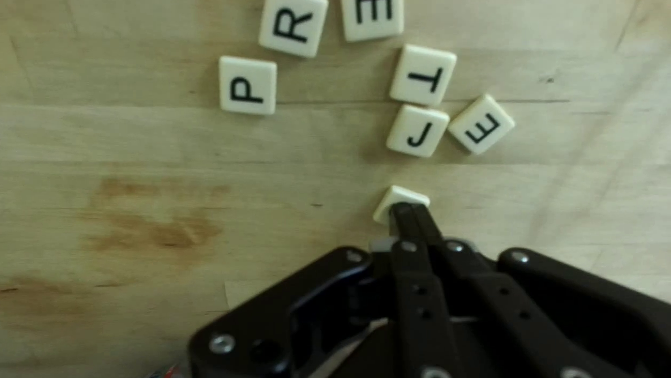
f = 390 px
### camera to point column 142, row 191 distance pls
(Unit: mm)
163

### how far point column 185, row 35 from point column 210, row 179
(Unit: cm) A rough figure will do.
6

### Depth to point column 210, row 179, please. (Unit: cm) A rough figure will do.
16

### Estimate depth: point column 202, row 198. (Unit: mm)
167

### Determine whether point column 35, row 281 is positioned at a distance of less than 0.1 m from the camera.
No.

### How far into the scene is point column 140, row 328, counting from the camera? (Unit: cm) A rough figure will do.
22

